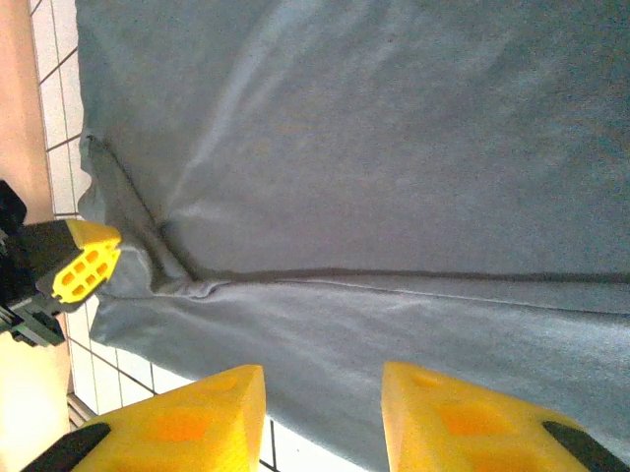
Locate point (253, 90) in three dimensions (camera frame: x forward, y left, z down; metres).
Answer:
(0.257, 0.041, -0.099)

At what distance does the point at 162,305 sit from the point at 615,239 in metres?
0.361

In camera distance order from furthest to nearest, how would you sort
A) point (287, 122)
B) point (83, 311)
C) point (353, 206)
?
point (83, 311) → point (287, 122) → point (353, 206)

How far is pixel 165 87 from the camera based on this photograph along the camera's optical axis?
33.5cm

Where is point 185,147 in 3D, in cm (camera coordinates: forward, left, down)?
(32.3, 10.7, -7.8)

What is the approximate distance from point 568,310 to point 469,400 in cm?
10.5

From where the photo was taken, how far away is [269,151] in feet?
0.831

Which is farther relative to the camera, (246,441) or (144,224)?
(144,224)

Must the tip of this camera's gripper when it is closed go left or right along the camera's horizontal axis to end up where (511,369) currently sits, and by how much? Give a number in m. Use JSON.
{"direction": "right", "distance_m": 0.082}

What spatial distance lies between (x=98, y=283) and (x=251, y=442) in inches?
11.26

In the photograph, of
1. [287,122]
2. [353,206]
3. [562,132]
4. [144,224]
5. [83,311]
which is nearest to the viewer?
[562,132]

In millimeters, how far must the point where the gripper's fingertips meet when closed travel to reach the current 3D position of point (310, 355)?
160

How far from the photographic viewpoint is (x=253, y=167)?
26.6 cm

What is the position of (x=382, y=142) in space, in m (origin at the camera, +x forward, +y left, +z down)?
(0.196, -0.034, -0.049)

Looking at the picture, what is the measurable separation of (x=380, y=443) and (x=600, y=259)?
149mm

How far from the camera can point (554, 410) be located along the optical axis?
0.509 feet

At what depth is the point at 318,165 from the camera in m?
0.226

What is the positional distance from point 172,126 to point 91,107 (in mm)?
200

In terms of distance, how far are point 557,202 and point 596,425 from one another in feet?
0.282

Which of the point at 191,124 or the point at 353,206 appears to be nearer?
the point at 353,206

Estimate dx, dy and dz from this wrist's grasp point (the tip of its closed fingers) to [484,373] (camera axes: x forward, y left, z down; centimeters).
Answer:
(8.0, -7.4, 2.5)

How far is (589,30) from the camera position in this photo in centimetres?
13.5

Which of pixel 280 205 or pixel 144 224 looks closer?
pixel 280 205

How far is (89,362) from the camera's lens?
0.573 meters

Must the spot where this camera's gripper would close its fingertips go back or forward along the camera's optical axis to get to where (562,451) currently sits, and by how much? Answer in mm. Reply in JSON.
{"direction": "back", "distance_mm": 38}

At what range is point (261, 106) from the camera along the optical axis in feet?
0.833

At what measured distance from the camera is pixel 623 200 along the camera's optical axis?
0.133m
